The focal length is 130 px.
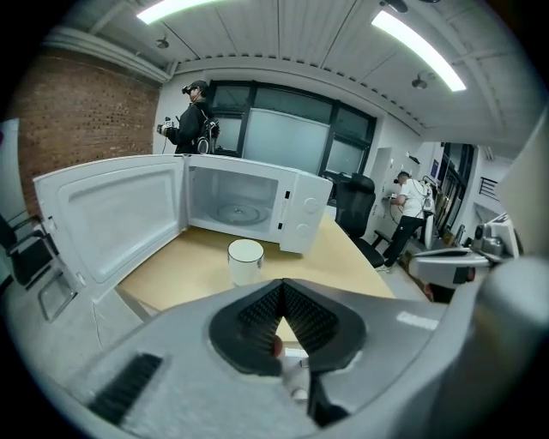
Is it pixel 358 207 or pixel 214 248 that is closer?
pixel 214 248

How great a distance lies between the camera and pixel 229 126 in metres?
2.044

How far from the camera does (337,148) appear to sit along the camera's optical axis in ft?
7.158

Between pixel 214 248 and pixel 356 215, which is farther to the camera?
pixel 356 215

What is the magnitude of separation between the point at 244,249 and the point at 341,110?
299.2 cm

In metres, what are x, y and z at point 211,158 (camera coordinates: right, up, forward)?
(-0.179, 0.166, 0.314)

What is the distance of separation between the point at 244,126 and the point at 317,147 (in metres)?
1.414

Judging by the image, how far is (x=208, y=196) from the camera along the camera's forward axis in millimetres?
509

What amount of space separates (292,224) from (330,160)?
2.448m

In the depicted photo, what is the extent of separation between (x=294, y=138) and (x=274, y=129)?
0.396 metres

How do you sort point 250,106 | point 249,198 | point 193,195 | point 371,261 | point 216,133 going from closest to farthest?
point 193,195
point 249,198
point 371,261
point 216,133
point 250,106

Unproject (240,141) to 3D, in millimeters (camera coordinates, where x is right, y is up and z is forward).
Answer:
(-670, 1421, 2138)

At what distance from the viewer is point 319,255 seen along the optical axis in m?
0.430

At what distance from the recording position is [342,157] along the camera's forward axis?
2245 millimetres

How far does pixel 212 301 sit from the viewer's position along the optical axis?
64mm

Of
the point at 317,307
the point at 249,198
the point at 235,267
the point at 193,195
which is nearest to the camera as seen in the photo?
the point at 317,307

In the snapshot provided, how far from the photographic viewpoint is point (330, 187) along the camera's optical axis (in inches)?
12.35

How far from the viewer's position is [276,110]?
1948mm

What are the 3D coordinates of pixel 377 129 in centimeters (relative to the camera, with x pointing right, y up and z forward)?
(193.0, 173.6, 182.4)

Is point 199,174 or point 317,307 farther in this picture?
point 199,174

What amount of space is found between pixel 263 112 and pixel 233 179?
86.69 inches

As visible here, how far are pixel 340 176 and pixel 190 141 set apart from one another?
97.91 inches

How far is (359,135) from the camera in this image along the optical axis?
2052mm
